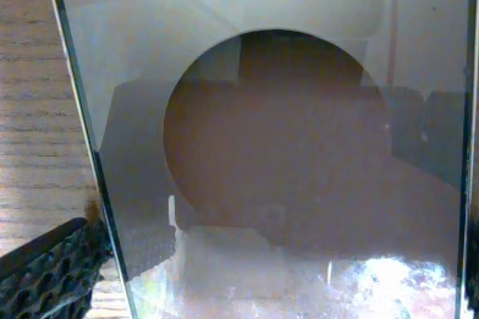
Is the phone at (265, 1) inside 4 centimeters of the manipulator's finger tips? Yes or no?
No.
